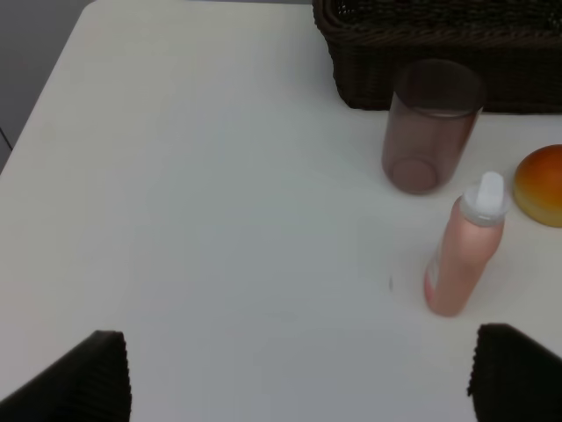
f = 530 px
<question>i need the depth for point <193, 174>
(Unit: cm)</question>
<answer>That's 48.5 centimeters.</answer>
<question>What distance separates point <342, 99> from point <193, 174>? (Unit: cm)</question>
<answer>About 17.1 centimeters apart.</answer>
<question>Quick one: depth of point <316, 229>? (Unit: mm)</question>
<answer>It's roughly 450 millimeters from the lens.</answer>
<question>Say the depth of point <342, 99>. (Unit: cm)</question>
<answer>Estimated at 54.0 centimeters.</answer>
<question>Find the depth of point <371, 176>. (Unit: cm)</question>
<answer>About 48.2 centimeters from the camera.</answer>
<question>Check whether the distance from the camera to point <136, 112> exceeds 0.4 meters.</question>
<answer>Yes.</answer>
